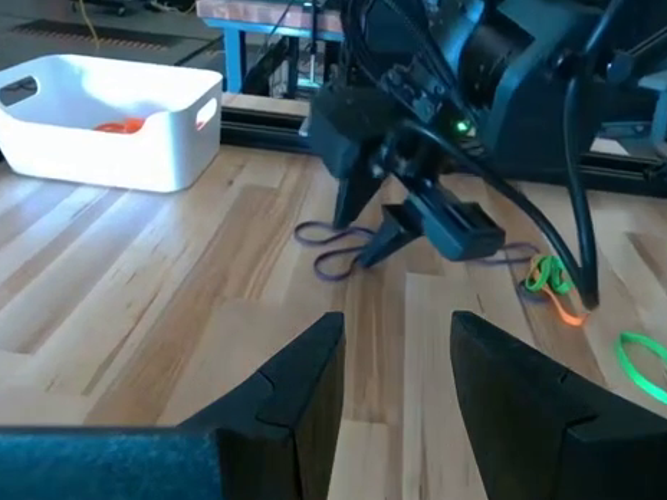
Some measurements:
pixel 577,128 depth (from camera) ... 21.7 cm.
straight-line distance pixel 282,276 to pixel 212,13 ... 141.9 cm.
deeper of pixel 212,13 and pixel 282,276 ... Pixel 212,13.
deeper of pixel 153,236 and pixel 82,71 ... Pixel 82,71.
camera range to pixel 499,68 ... 21.5 cm.
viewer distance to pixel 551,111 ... 21.1 cm.
